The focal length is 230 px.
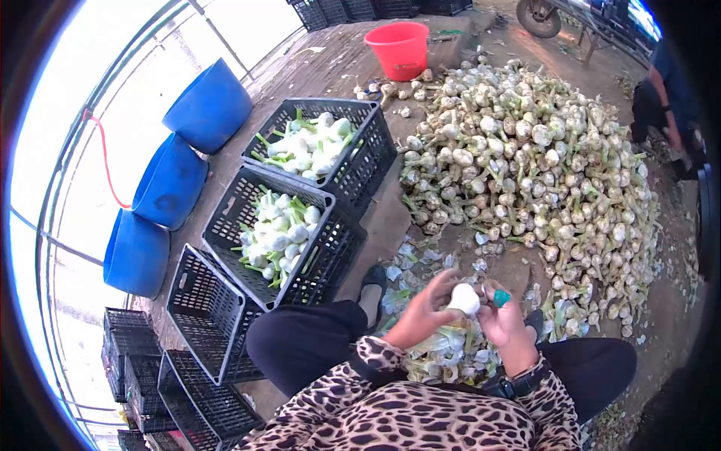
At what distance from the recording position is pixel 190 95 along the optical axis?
0.910 meters

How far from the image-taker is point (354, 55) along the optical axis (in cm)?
117.9

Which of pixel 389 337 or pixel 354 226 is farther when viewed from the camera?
pixel 354 226

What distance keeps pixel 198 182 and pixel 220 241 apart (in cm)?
69.9

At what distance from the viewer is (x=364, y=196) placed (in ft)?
2.311

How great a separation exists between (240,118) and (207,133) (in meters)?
0.253

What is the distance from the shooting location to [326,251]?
54.5 centimetres

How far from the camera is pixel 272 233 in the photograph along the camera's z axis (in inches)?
23.96

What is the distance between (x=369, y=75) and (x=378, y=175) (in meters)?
0.688

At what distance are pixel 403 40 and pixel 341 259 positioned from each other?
92.8 cm

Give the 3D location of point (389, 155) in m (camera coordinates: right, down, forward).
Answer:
(0.088, -0.218, 0.731)

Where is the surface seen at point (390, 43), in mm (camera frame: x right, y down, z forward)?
(117, -754, 753)

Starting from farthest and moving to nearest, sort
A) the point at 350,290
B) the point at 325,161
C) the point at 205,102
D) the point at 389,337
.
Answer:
the point at 205,102, the point at 350,290, the point at 325,161, the point at 389,337

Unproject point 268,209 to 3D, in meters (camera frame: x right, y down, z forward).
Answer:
(-0.280, -0.039, 0.645)

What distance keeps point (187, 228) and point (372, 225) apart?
41.25 inches

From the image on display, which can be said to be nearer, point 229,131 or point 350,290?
point 350,290

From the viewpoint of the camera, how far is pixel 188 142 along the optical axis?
3.684ft

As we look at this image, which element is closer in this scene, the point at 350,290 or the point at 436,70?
the point at 350,290

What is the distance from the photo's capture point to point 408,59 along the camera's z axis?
2.643ft

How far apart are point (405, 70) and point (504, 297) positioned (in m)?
0.954

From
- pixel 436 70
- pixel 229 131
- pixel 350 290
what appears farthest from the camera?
pixel 229 131

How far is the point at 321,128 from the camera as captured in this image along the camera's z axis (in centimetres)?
71.1

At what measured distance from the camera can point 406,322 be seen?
1.012ft
